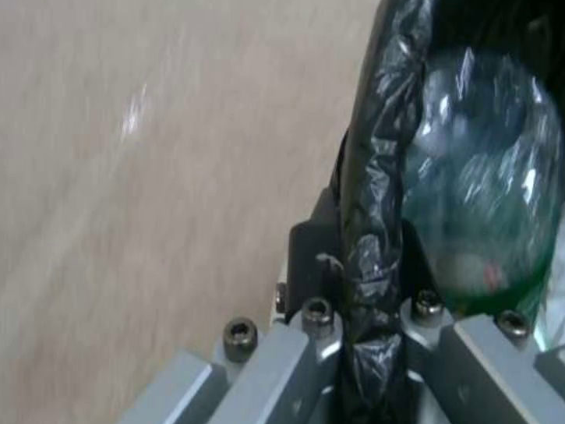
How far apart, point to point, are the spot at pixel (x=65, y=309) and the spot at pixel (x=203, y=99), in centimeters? roughly 28.2 cm
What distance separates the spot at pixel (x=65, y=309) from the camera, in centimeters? 42.5 cm from the camera.
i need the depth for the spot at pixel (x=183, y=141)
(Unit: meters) Approximately 0.534 m.
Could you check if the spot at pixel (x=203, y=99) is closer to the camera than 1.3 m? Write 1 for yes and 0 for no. 1
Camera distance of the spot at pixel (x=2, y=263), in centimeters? Looks like 44.8 cm.
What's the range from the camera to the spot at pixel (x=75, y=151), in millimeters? Around 522 mm.
